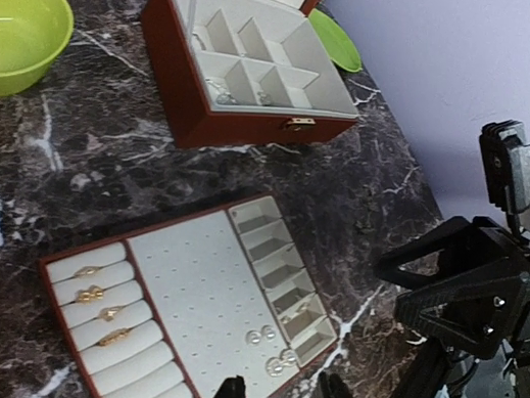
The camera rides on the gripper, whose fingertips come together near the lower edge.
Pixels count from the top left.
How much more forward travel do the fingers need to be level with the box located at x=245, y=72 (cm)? I'd say 30.8cm.
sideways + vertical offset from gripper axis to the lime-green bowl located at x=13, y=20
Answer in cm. The sideways and vertical offset from the gripper's axis to the lime-green bowl located at x=13, y=20 is 22.3cm to the left and 14.2cm up.
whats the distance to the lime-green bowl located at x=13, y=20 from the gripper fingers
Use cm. 32.5cm away.
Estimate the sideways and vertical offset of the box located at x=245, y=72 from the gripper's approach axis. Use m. To center the box located at x=245, y=72 on the tool axis, the gripper moves 0.034m to the left and 0.071m up.
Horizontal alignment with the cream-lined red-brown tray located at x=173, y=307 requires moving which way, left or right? Going by the photo, left.
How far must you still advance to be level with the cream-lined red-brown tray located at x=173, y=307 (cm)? 11.2cm or so.
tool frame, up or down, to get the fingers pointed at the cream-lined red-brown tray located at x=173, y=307 In the end effector's frame, the vertical direction toward the cream-lined red-brown tray located at x=173, y=307 is down.
